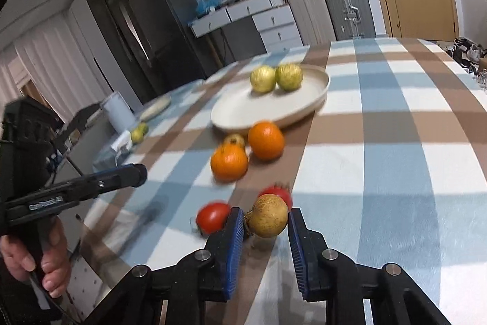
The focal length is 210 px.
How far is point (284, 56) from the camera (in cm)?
55.3
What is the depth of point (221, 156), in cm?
22.2
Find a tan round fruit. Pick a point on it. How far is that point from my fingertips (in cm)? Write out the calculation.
Where the fingertips would meet: at (266, 221), depth ~ 12.9 cm
Tan round fruit: at (268, 216), depth ~ 11.7 cm
Forward = object depth - fingertip depth = 11.7 - 12.9 = -1.2 cm
Right of the fingertips ~ 0.1 cm
Down from the fingertips ~ -0.6 cm
Distance = sqrt(forward**2 + right**2 + down**2) = sqrt((-1.2)**2 + 0.1**2 + (-0.6)**2) = 1.3 cm
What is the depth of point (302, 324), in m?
0.11
